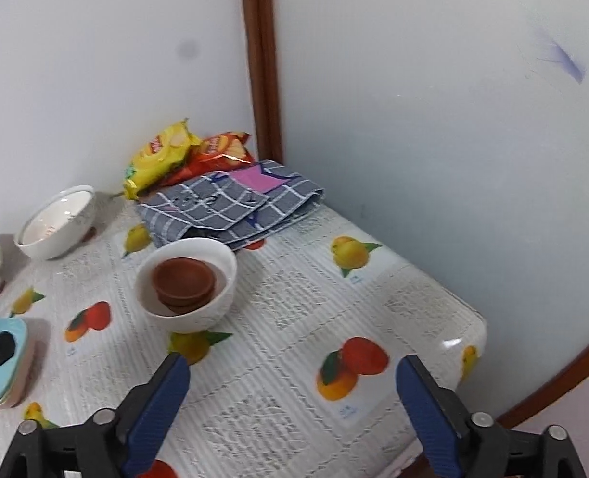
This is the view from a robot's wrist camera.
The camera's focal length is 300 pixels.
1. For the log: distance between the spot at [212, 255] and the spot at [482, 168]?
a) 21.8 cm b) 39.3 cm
b)
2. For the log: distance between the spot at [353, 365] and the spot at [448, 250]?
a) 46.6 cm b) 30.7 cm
b)
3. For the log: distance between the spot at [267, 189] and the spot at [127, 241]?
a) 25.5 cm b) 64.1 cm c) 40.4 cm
a)
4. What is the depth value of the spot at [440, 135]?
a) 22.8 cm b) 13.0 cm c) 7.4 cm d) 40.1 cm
d)
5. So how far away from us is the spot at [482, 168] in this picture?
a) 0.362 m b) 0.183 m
a)
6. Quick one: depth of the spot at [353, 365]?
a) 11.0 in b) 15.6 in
a)
